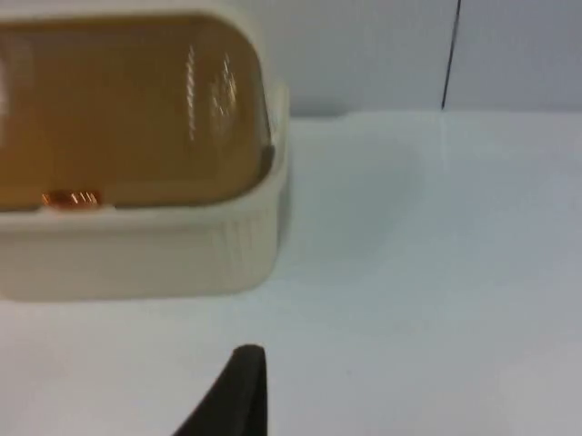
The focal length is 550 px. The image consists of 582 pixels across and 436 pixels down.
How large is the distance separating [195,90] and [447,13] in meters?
0.398

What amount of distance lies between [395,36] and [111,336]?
508mm

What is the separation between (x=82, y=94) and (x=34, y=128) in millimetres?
48

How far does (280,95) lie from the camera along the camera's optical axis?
564mm

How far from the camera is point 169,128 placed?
1.460 ft

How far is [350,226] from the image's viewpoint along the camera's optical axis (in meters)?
0.621

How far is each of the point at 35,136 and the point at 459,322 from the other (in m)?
0.402

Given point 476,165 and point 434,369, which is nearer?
point 434,369

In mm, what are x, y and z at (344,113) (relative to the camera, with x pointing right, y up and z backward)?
(80, 177, -816)

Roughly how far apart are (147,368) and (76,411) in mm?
66

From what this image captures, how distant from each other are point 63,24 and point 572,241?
0.530 m

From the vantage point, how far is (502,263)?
567 millimetres

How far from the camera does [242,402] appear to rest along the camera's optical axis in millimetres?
88

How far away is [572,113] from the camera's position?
767 mm

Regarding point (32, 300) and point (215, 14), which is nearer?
point (215, 14)

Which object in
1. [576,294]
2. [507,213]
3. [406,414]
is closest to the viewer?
[406,414]

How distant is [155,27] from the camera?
0.462 meters

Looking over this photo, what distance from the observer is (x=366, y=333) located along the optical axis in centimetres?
51.1

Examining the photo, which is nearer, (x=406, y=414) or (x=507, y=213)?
(x=406, y=414)

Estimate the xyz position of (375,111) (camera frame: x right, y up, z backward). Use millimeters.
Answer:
(124, 179, -806)

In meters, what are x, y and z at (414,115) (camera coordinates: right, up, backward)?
(0.176, 0.168, -0.788)

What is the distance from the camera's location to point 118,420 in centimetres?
46.1

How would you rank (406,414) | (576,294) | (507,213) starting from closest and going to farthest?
1. (406,414)
2. (576,294)
3. (507,213)
